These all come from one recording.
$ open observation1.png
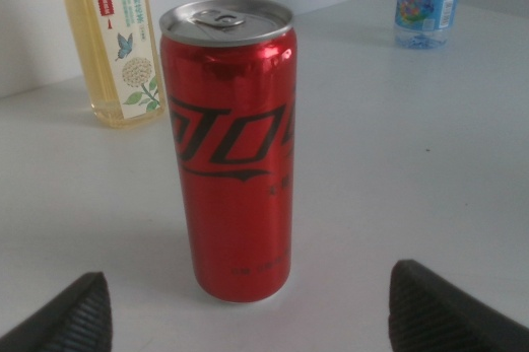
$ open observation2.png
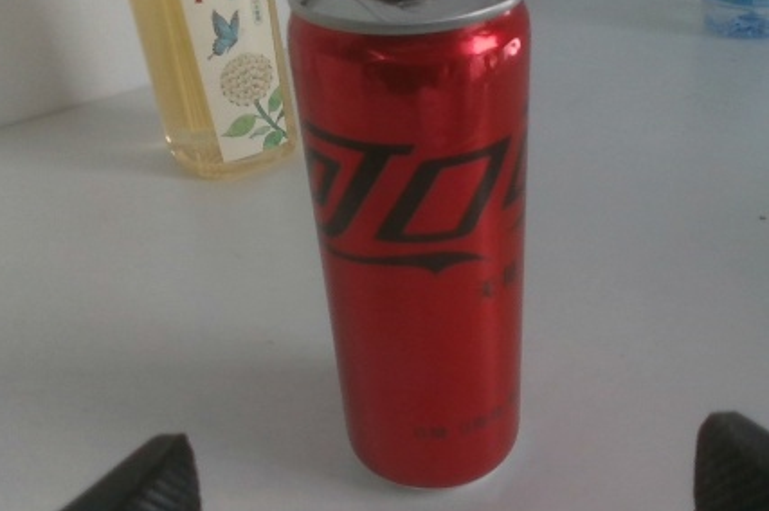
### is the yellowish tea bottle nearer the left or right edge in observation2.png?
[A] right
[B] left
[B]

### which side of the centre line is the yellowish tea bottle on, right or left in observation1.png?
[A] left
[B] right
[A]

